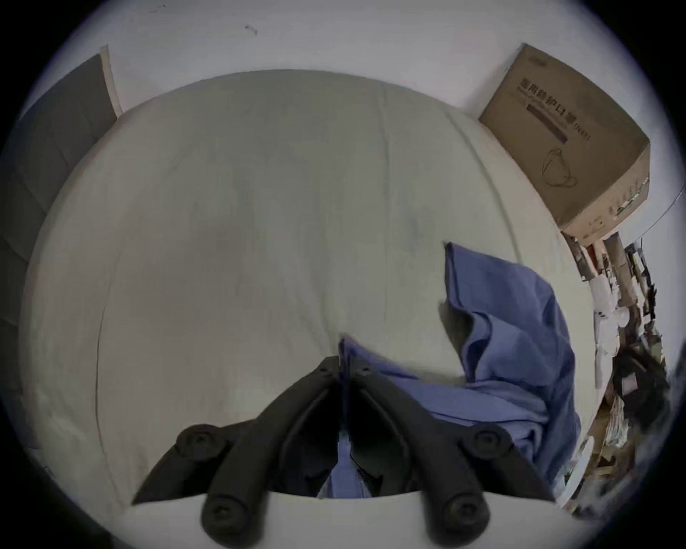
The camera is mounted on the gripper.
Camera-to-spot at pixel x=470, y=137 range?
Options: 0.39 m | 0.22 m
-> 0.39 m
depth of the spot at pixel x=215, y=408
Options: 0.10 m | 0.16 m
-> 0.10 m
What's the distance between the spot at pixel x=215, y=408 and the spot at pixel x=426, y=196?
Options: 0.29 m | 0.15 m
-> 0.29 m
